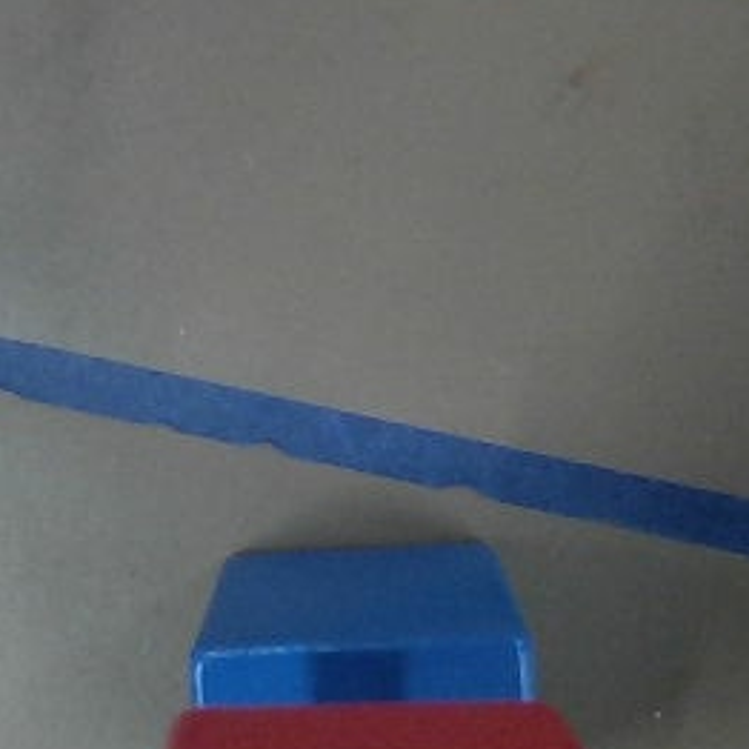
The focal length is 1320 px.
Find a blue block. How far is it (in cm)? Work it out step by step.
Location: (375, 624)
Endpoints: (202, 628), (522, 620)
Size in the image = √((522 - 202)² + (628 - 620)²) = 320 px
True size ≈ 4.8 cm
Depth = focal length × true size / size in the image = 1320 × 4.8 / 320 = 19.8 cm
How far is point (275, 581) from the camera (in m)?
0.22
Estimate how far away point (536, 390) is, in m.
0.23
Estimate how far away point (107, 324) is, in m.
0.23
